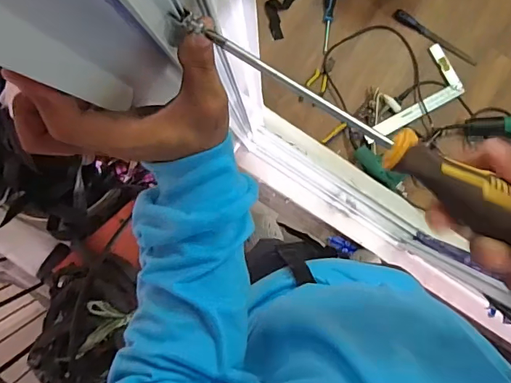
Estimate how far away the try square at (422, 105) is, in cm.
131.2
